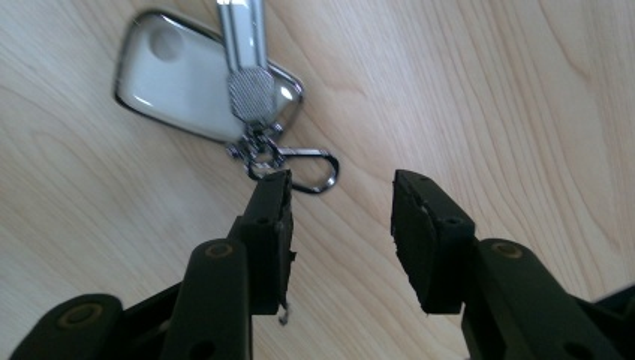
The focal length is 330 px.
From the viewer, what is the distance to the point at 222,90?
12.4 centimetres

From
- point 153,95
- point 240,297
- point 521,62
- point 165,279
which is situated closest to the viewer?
point 240,297

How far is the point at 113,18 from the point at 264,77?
6.3 cm

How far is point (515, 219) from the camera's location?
0.178 metres

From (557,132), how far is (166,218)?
0.195 metres

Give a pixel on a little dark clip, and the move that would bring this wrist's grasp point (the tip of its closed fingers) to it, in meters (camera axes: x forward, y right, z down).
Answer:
(310, 170), offset (0.041, -0.012, -0.011)

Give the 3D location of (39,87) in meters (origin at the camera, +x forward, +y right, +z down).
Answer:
(0.127, -0.109, -0.036)

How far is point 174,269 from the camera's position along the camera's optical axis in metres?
0.167

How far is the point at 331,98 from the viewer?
0.141 metres

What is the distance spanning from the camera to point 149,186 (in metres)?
0.148

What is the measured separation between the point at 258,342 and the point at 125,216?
10.5 cm

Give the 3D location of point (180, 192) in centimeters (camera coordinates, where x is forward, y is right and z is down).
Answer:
(15.1, -6.3, 0.6)

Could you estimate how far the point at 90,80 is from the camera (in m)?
0.128

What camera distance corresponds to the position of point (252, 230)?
0.241 ft

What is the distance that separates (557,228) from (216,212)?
18.8 centimetres

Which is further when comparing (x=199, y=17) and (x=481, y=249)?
(x=199, y=17)

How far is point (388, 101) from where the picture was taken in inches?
5.68
